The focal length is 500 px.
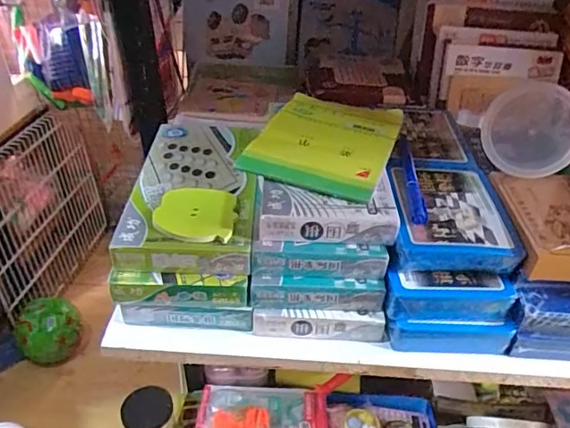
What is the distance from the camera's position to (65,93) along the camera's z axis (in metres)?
1.164

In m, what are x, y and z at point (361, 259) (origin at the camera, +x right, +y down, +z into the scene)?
(0.065, 0.038, 0.417)

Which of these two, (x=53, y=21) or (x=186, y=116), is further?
(x=53, y=21)

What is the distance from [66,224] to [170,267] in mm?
1031

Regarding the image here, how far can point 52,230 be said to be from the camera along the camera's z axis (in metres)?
1.280

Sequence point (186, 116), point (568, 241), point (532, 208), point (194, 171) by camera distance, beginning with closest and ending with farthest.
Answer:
point (568, 241)
point (532, 208)
point (194, 171)
point (186, 116)

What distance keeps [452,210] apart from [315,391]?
0.557 metres

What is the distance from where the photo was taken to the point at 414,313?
42.3 cm

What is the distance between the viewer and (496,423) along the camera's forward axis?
2.721ft

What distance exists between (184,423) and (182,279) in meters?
0.529

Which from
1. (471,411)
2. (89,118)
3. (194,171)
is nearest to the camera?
(194,171)

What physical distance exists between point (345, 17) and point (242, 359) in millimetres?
614

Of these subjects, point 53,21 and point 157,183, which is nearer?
point 157,183

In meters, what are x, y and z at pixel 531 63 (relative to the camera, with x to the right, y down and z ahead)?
(0.311, -0.191, 0.624)

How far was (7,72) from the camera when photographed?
1.116 m

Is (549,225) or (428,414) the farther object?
(428,414)

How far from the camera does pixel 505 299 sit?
41.9cm

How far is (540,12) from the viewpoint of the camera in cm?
67.4

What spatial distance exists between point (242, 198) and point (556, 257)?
0.272 metres

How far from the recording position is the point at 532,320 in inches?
16.41

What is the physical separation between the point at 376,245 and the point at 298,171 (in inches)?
3.82

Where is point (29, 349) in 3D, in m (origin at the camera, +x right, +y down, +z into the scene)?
(-0.553, 0.294, 1.096)

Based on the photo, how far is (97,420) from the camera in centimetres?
102.7
